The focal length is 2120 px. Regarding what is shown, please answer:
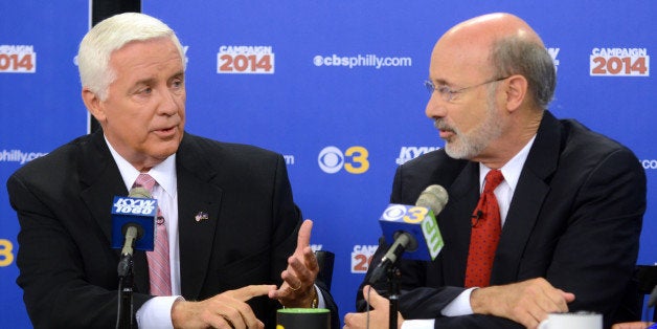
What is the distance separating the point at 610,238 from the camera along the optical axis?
22.2 feet

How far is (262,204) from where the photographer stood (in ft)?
25.3

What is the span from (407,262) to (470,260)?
26cm

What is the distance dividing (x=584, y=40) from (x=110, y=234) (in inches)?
122

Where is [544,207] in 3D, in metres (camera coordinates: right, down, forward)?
(0.72, 0.15, 7.08)

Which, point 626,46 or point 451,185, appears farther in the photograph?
point 626,46

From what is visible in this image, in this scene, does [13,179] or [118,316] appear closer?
[118,316]

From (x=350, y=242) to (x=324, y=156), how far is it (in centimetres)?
42

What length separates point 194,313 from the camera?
658 cm

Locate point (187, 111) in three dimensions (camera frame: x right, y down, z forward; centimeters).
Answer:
(-66, -25, 1000)

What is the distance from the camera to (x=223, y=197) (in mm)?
7672

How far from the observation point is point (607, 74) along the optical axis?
9641 mm

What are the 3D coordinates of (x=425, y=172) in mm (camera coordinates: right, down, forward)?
(352, 29, 7699)

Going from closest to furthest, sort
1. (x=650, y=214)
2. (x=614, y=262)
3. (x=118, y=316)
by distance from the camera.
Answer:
(x=118, y=316), (x=614, y=262), (x=650, y=214)

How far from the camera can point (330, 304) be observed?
7.31 m

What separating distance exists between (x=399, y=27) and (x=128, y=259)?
4.57 m

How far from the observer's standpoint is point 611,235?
22.2 ft

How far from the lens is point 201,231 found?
24.7 feet

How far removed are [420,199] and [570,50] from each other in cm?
413

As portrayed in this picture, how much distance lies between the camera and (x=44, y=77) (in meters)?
10.3

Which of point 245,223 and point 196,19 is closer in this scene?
point 245,223

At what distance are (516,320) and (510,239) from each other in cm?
70

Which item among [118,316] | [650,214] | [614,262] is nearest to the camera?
[118,316]
